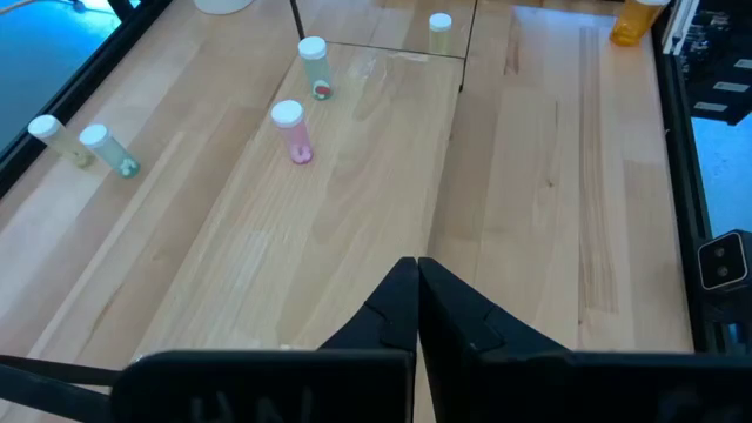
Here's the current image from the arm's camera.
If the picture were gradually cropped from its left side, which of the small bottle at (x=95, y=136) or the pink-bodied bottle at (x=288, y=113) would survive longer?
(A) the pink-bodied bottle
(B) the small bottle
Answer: A
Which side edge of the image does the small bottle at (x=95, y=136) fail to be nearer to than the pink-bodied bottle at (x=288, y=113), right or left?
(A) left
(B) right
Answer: B
